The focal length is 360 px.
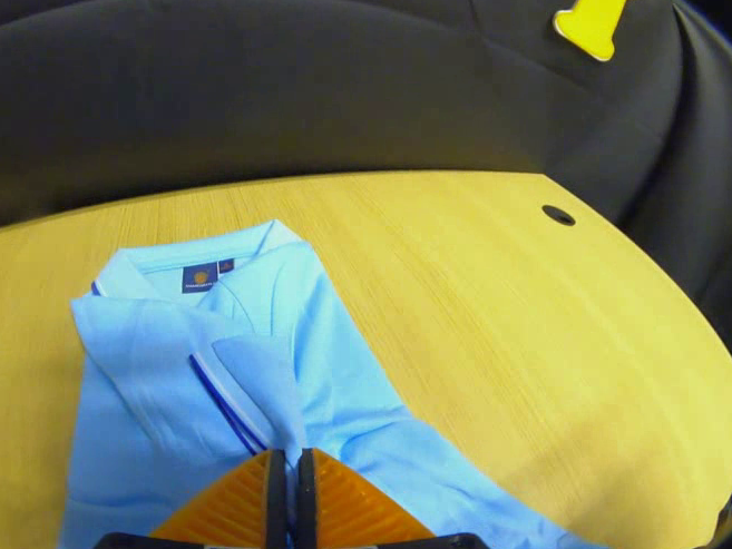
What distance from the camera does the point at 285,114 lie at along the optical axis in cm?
31.0

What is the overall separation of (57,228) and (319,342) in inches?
12.28

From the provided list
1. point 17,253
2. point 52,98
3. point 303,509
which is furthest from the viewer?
point 17,253

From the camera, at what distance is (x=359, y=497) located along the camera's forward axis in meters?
0.097

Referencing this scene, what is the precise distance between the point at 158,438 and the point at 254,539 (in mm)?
114

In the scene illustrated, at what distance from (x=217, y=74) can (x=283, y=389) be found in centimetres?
28.6

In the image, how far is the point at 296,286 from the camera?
0.251 meters

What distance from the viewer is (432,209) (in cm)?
39.8

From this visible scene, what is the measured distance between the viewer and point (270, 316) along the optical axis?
0.748 feet

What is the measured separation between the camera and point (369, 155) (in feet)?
1.354

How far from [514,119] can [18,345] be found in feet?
2.058

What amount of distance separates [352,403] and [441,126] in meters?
0.377

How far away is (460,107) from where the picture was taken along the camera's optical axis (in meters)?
0.384

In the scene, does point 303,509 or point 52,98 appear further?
point 52,98

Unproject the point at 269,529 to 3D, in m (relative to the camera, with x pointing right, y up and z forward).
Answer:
(-0.022, -0.080, 0.072)

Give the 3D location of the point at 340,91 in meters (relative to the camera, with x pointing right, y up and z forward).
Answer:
(-0.016, 0.202, 0.306)

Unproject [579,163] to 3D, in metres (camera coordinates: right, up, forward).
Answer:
(0.459, 0.263, 0.615)

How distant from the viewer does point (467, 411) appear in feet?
0.662

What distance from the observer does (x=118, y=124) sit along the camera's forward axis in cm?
23.5

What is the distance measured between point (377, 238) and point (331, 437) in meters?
0.214

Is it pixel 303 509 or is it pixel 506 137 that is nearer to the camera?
pixel 303 509

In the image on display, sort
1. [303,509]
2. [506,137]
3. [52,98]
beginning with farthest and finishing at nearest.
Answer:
[506,137]
[52,98]
[303,509]
